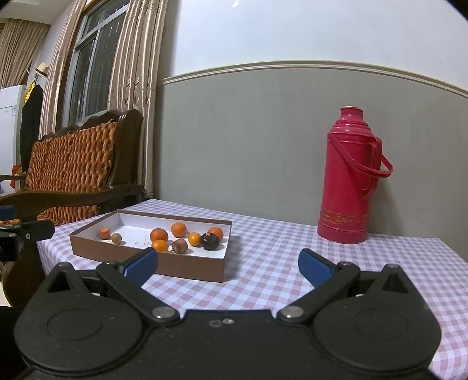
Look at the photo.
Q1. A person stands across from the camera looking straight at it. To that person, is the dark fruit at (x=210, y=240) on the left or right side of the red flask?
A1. right

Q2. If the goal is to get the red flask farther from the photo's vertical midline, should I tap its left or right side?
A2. left

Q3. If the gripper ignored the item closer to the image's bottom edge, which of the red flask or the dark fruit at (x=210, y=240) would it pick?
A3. the red flask

